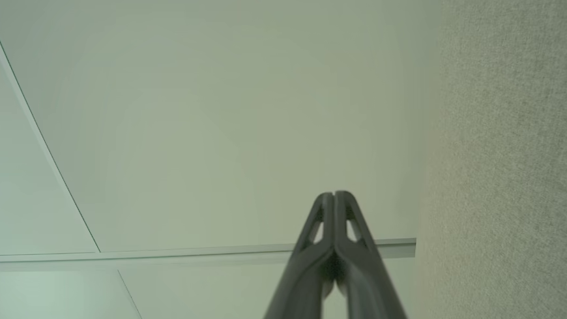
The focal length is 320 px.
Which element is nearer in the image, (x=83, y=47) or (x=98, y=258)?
(x=83, y=47)

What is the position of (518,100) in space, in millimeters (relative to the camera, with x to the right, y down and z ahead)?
(143, -37, 180)

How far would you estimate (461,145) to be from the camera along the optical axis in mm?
254

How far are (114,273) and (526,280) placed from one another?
3.274 feet

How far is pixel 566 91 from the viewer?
0.14 m

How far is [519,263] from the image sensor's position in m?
0.18

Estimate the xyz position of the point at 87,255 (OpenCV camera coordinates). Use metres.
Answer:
(-0.527, 0.260, 0.920)

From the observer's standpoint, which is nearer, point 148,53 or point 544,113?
point 544,113

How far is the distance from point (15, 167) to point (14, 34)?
12.51 inches

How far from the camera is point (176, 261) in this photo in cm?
88.4

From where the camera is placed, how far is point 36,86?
0.75 meters

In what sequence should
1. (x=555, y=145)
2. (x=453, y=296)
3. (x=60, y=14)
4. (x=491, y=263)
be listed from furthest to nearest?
1. (x=60, y=14)
2. (x=453, y=296)
3. (x=491, y=263)
4. (x=555, y=145)

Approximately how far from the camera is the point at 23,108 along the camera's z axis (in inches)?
30.32

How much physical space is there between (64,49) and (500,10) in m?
0.78

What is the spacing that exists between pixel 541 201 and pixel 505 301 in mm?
81

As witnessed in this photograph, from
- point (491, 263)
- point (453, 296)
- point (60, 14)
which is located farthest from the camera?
point (60, 14)

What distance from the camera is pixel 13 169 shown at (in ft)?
2.76

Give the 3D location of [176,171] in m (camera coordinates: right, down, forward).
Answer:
(-0.246, 0.030, 0.792)

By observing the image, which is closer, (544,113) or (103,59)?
(544,113)

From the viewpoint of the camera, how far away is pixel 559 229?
150 mm

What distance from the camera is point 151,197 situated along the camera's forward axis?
833 mm

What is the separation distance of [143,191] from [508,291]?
0.80 meters

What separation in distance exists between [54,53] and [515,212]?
0.84 m
